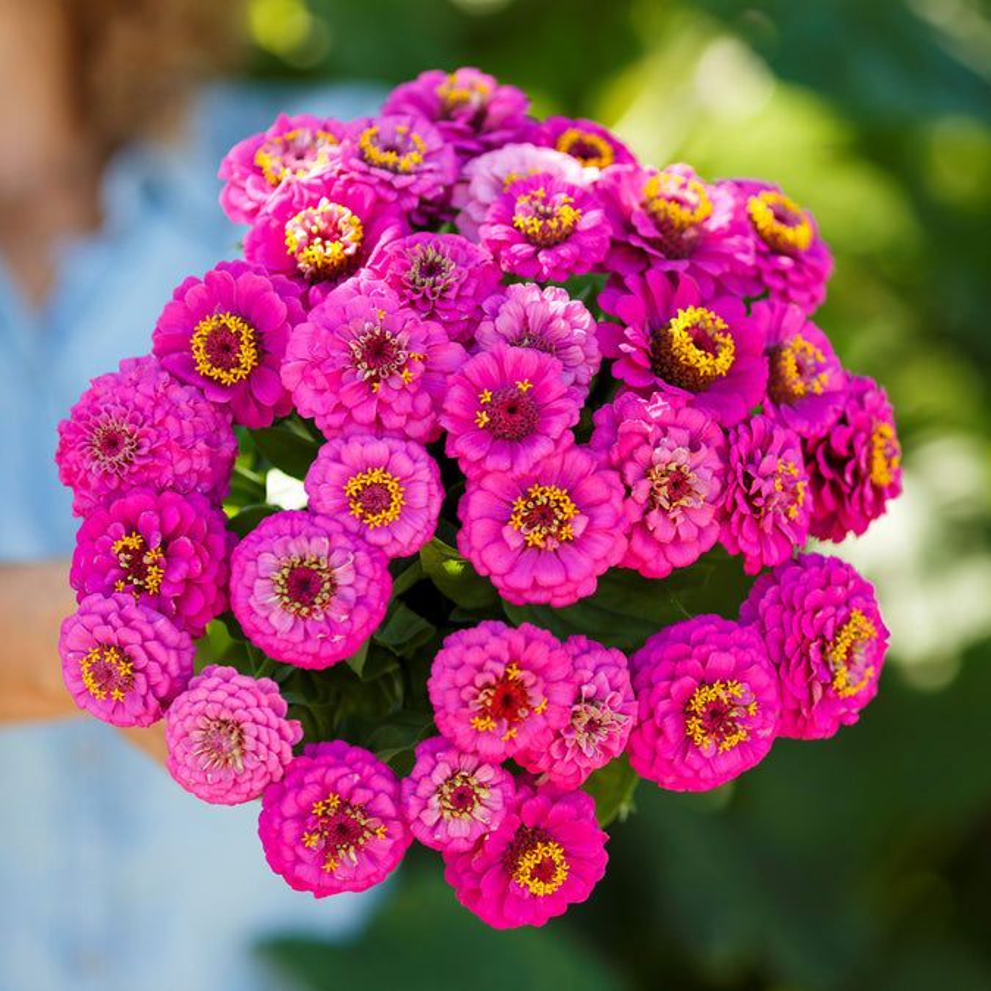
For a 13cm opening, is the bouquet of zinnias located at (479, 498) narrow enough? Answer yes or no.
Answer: No
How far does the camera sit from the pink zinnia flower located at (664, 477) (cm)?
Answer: 48.8cm
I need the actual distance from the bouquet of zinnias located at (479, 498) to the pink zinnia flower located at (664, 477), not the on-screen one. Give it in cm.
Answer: 5.5cm
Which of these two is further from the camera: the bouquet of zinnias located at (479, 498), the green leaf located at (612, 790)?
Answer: The green leaf
